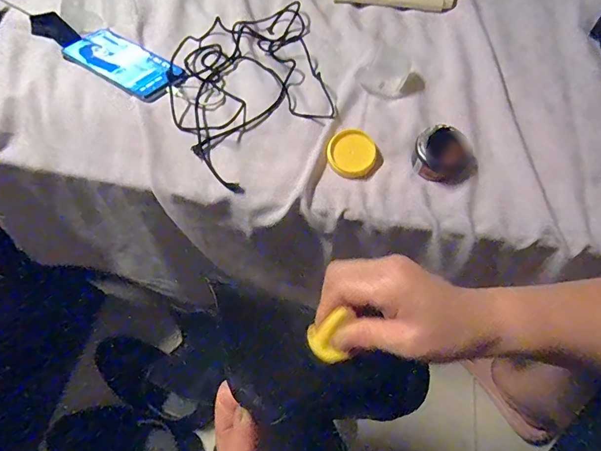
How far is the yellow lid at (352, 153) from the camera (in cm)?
45.2
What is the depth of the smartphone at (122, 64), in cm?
52.2
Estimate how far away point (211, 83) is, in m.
0.49
